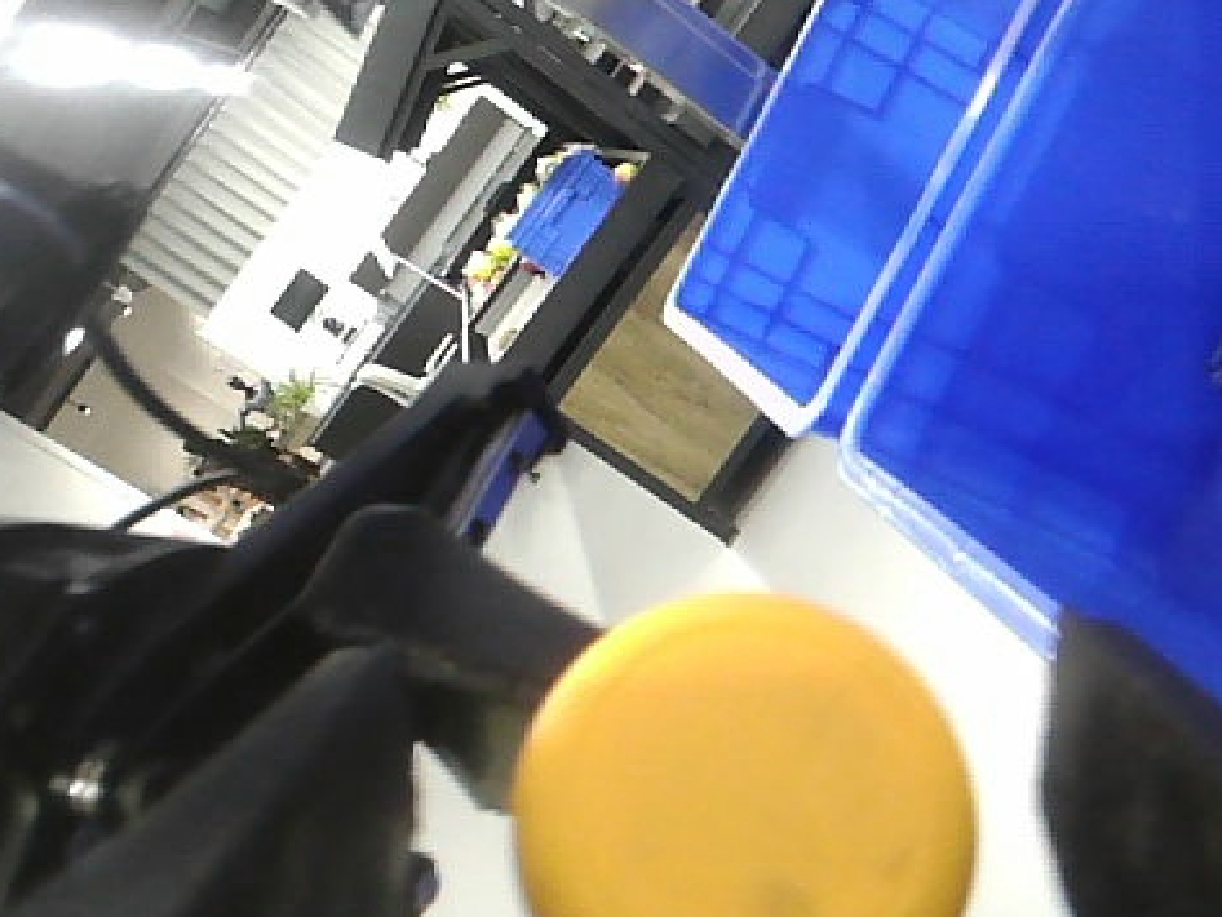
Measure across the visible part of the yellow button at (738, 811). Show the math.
Real span ≈ 3.7 cm
Edge pixels: (515, 811), (972, 811)
Span in pixels = 972 − 515 = 457 px
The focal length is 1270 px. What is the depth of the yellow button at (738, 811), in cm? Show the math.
Distance = focal length × real span / span in pixels = 1270 × 3.7 / 457 = 10.3 cm
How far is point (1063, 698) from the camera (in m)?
0.098
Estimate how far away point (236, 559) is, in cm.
17.6
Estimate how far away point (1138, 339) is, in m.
0.556
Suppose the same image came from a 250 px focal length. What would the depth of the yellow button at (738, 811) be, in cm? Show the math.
Distance = focal length × real span / span in pixels = 250 × 3.7 / 457 = 2.0 cm
